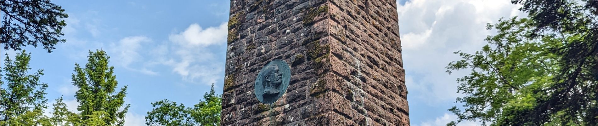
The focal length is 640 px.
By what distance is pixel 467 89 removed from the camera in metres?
14.6

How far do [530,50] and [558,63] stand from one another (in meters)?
3.34

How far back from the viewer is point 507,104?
42.5ft

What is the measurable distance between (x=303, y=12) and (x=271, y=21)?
51 cm

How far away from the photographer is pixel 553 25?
8.80m

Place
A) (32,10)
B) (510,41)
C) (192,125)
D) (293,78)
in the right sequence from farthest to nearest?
(192,125) > (510,41) > (293,78) > (32,10)

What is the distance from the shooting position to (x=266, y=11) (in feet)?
27.3

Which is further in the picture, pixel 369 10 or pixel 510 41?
pixel 510 41

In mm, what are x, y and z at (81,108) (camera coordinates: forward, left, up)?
(20453, 6947, -1450)

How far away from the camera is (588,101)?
8508 millimetres

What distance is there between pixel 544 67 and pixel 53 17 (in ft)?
33.4

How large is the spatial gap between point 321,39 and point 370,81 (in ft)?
2.71

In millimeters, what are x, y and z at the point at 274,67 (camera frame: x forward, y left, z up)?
(7652, 287, -54)

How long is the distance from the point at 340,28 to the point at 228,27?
1.78 m

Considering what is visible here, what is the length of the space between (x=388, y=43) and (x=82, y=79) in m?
15.5

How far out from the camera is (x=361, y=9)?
837cm

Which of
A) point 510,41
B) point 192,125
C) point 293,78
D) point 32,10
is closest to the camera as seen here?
point 32,10

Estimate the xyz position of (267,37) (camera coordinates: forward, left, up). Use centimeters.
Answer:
(805, 39, 33)

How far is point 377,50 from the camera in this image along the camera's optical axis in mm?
8211

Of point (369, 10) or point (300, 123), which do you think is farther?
point (369, 10)

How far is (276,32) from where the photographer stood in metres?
7.98

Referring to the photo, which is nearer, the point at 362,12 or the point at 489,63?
the point at 362,12

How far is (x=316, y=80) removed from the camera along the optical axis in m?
7.12
